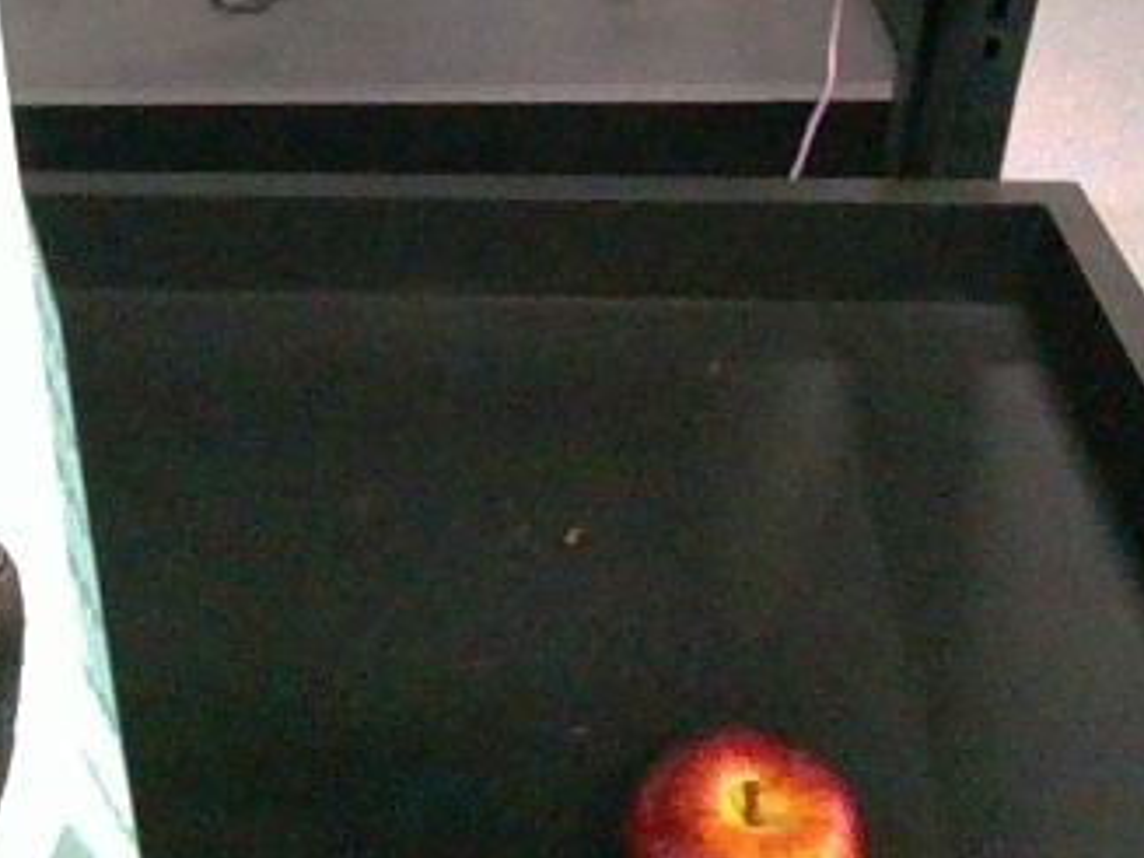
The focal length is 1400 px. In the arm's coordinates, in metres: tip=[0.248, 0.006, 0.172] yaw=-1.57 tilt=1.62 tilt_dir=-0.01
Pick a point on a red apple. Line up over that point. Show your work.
Red apple: at (743, 852)
Where the gripper would land: below the image
Gap right in the image ~ 0.071 m
Gap up in the image ~ 0.249 m
Image right, in the arm's axes = (cos(yaw), sin(yaw)) = (cos(-1.57), sin(-1.57)) = (0.001, -1.000)
Image up, in the arm's axes = (-sin(yaw), cos(yaw)) = (1.000, 0.001)
Move = gap right * image right + gap up * image up = 0.071 * (0.001, -1.000) + 0.249 * (1.000, 0.001) = (0.249, -0.071) m
Goal = tip + move = (0.248, 0.006) + (0.249, -0.071) = (0.497, -0.065) m
Length of the move = sqrt(0.249**2 + (-0.071)**2) = 0.259 m
Lined up before the move (within 0.02 m)? 0.259 >= 0.02, so no
